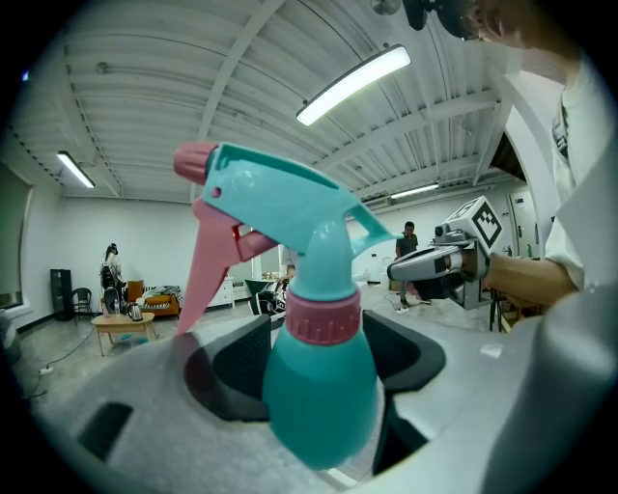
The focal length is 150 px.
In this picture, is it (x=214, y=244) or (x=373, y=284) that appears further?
(x=373, y=284)

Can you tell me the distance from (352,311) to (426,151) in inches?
136.33

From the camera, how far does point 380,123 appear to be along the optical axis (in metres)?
1.586

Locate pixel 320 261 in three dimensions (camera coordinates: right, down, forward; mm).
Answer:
(4, 8, 74)

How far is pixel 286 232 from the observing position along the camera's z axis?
0.249 feet

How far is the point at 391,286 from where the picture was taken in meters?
3.955

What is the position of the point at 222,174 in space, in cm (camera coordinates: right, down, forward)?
(-5.5, -4.4, 7.6)

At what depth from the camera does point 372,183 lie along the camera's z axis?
3477mm

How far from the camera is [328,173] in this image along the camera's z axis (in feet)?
9.776

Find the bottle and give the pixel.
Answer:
[319, 386]

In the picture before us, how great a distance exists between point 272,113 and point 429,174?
10.930ft

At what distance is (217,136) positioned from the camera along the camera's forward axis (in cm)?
157.8

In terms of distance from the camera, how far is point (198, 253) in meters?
0.077

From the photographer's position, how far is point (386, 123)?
1.592 meters

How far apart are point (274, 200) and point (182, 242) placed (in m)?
4.415

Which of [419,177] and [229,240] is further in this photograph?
[419,177]

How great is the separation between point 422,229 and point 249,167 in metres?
5.273
